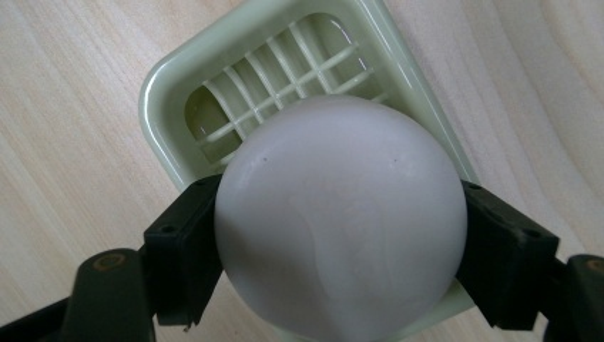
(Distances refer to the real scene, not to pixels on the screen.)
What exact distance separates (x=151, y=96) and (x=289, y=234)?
2.50 inches

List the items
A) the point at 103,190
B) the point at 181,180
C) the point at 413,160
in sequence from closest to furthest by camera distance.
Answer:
the point at 413,160 → the point at 181,180 → the point at 103,190

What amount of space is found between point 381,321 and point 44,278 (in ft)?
0.544

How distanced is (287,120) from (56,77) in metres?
0.123

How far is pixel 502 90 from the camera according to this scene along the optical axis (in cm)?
11.9

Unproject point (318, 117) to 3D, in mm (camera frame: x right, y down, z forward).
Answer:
(4, -11, 67)

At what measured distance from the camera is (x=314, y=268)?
71 mm

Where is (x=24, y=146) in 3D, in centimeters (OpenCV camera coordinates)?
(-12.4, -1.1, 13.8)

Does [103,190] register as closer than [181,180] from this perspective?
No

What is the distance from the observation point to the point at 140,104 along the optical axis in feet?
0.320

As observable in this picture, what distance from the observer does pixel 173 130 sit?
0.101 meters

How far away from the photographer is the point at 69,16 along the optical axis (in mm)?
125

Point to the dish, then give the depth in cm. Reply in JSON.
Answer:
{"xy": [214, 91], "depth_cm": 11.1}

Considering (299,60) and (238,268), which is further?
(299,60)

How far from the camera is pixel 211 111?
11.9 centimetres

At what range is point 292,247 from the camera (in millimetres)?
70

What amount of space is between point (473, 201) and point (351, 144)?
1.54 inches

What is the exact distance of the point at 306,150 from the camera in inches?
2.60
